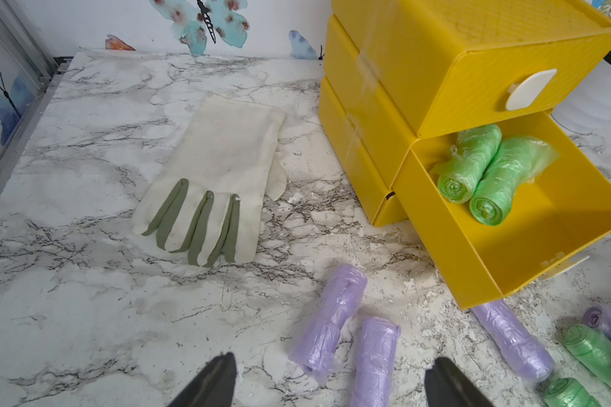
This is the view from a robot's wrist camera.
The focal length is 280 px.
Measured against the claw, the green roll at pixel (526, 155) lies right.
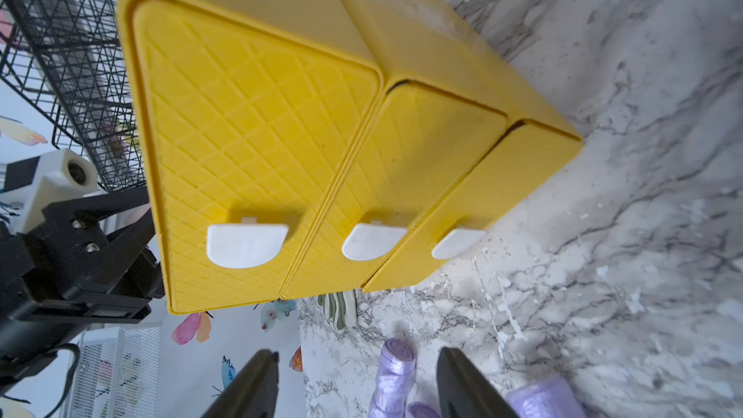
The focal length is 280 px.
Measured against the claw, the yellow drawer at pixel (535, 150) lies right.
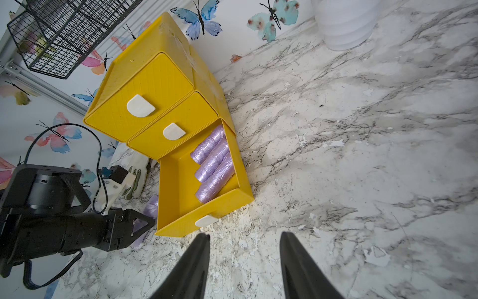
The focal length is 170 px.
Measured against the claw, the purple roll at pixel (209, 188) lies left.
